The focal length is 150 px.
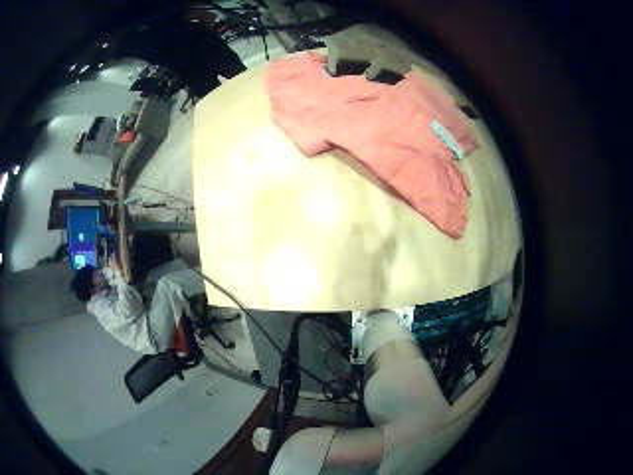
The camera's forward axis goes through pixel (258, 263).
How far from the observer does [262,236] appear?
0.996 ft

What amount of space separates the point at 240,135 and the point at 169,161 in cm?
231.2

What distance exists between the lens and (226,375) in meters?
1.555

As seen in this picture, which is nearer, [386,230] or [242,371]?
[386,230]

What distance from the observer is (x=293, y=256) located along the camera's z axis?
276 mm

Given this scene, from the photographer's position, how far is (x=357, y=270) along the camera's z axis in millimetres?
224

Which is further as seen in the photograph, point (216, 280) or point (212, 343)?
point (212, 343)

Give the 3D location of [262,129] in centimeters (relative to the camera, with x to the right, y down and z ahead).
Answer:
(0.8, -30.8, 26.6)

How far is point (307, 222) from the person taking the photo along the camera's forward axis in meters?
0.255

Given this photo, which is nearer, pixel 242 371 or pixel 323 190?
pixel 323 190

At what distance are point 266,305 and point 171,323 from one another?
0.940 meters

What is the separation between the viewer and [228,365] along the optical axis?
159.9 centimetres

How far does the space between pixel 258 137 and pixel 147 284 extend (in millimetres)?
1323

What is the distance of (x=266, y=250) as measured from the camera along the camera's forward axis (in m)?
0.304

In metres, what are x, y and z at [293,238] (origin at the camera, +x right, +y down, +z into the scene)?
(0.066, -0.047, 0.272)

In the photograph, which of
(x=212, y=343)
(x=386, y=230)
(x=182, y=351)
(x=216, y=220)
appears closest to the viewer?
(x=386, y=230)

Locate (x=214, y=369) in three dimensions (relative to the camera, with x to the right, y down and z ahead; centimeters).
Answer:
(-58.9, 142.0, 167.5)

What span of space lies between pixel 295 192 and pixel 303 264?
0.135m

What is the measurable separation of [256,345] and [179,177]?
209.4 cm

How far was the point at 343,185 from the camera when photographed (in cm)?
21.4

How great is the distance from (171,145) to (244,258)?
8.755 ft

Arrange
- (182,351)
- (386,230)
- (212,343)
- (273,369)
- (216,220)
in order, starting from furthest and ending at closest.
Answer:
(212,343), (182,351), (273,369), (216,220), (386,230)

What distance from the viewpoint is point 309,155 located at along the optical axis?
0.221 metres
